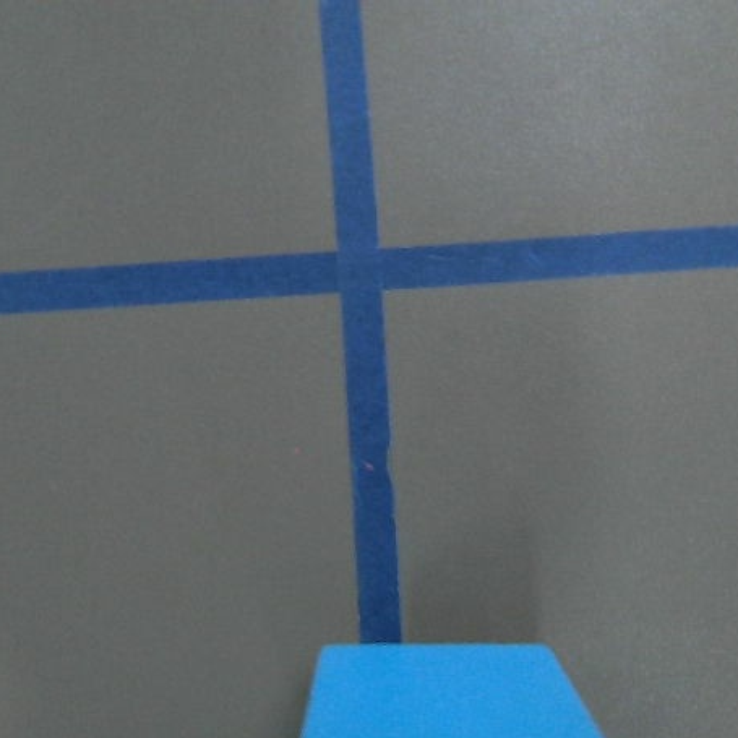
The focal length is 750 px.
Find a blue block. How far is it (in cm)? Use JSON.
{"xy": [396, 709], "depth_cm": 12.5}
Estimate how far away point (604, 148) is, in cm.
18.0
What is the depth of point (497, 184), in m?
0.181
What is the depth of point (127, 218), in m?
0.182
